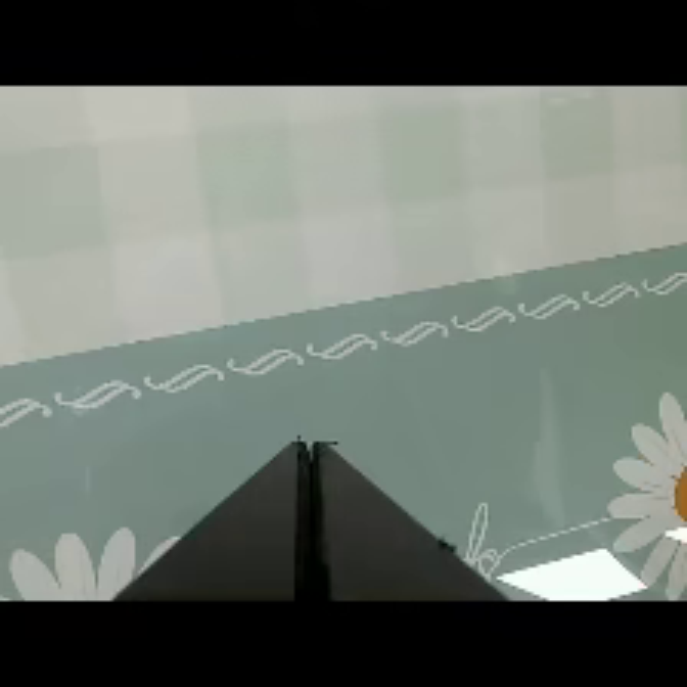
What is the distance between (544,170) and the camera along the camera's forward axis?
0.337 m

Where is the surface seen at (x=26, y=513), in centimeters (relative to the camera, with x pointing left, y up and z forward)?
(11.6, -6.2, 29.0)

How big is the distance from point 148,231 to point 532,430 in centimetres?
20.0

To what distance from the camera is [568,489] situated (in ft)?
1.198

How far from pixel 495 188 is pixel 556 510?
0.527ft

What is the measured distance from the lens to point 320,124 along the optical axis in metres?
0.304

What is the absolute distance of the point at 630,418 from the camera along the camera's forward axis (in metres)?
0.371

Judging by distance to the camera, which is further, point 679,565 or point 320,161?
point 679,565

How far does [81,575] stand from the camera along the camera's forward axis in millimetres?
300

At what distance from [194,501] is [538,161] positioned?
215mm

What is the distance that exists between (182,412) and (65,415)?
0.045 metres

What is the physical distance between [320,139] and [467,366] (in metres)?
0.121

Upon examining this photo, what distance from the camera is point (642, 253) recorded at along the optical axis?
359mm

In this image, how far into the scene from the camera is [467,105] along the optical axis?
0.322 metres

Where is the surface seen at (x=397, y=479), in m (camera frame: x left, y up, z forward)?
(-0.035, -0.057, 0.337)

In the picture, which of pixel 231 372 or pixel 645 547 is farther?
pixel 645 547

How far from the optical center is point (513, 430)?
0.351m

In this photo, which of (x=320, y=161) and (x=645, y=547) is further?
(x=645, y=547)

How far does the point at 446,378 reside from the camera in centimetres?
33.7

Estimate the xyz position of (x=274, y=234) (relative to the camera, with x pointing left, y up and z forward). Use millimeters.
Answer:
(19, 50, 304)

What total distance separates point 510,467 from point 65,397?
20.5 cm
